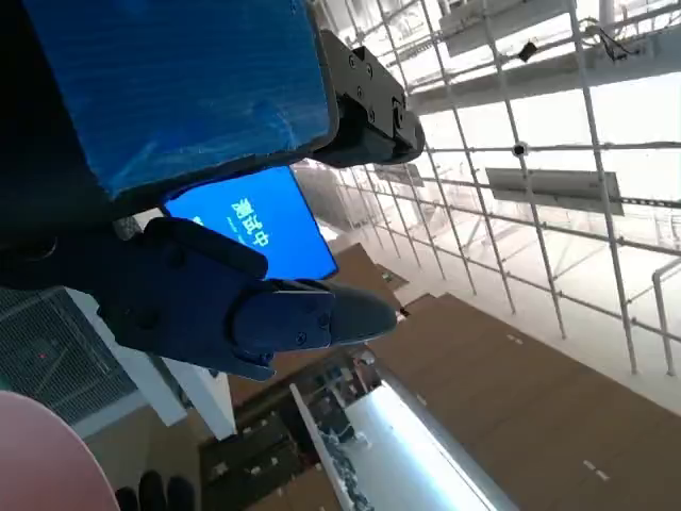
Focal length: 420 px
> Which is further off, pixel (x=528, y=164) or pixel (x=59, y=309)? Use a full sentence.
Between pixel (x=528, y=164) and pixel (x=59, y=309), the one lying at greater depth is pixel (x=528, y=164).
> Looking at this photo, what's the depth of pixel (x=34, y=368)? Use m. Use a full sentence.
The estimated depth of pixel (x=34, y=368) from the camera is 1.23 m.
> What's the camera depth reading for pixel (x=95, y=346)? Use m. Use a full sentence.
The camera is separated from pixel (x=95, y=346) by 1.26 m.
> Pixel (x=168, y=404) or pixel (x=114, y=395), farther from camera? Use a full sentence.
Given pixel (x=168, y=404) and pixel (x=114, y=395), the farther one from the lens is pixel (x=114, y=395).
> Distance from camera to pixel (x=172, y=410): does it exceed 2.5 m?
no
> What's the as-the-crow-flies distance from pixel (x=59, y=309) to pixel (x=528, y=164)? Use m. Use a full sentence.
A string stretched from pixel (x=59, y=309) to pixel (x=528, y=164) would measure 3.34 m.
